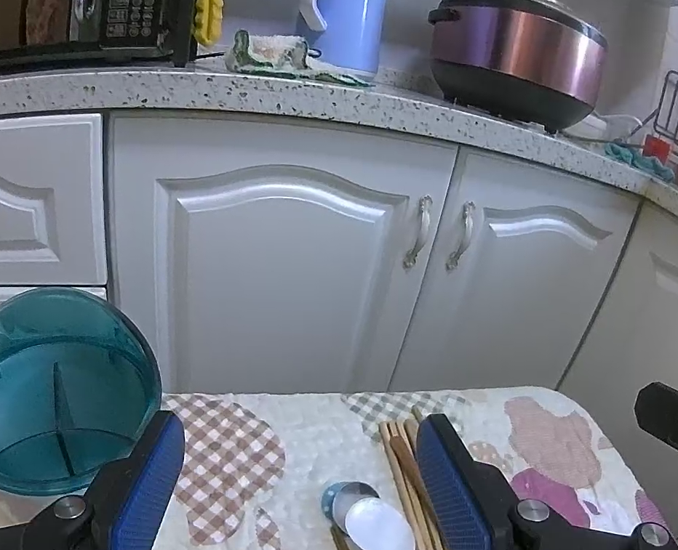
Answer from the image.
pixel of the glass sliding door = Not in the image
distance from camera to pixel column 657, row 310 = 67.9 cm
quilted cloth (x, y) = column 232, row 465
